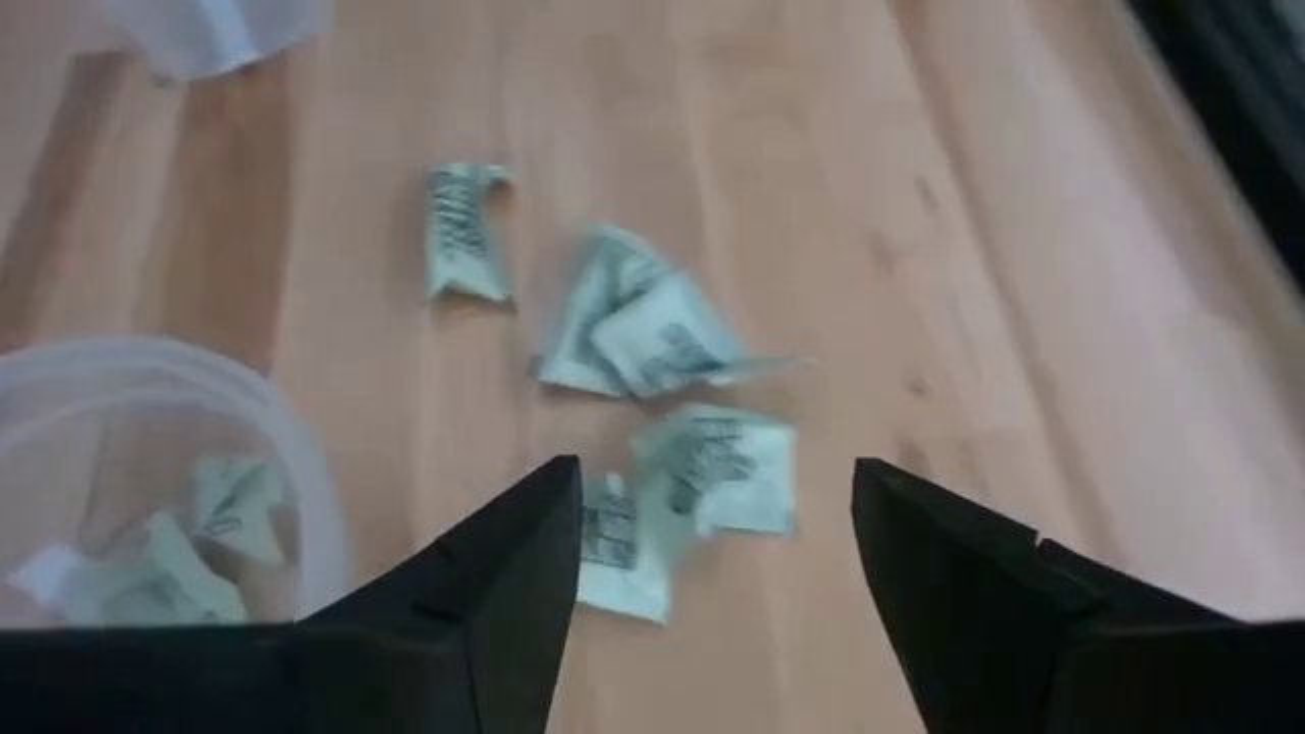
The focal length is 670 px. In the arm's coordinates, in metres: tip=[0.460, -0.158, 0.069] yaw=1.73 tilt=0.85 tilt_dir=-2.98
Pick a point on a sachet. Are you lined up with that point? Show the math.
Sachet: pixel (714, 469)
Going straight down, the gripper lands at: (698, 572)
Gap right in the picture ~ 0.005 m
Gap up in the picture ~ 0.027 m
Picture right, in the arm's axes = (cos(yaw), sin(yaw)) = (cos(1.73), sin(1.73)) = (-0.159, 0.987)
Picture up, in the arm's axes = (-sin(yaw), cos(yaw)) = (-0.987, -0.159)
Move = gap right * picture right + gap up * picture up = 0.005 * (-0.159, 0.987) + 0.027 * (-0.987, -0.159) = (-0.027, 0.001) m
New position = tip + move = (0.460, -0.158) + (-0.027, 0.001) = (0.433, -0.157) m
Length of the move = sqrt((-0.027)**2 + 0.001**2) = 0.027 m
Lined up (within 0.02 m)? 0.027 >= 0.02, so no
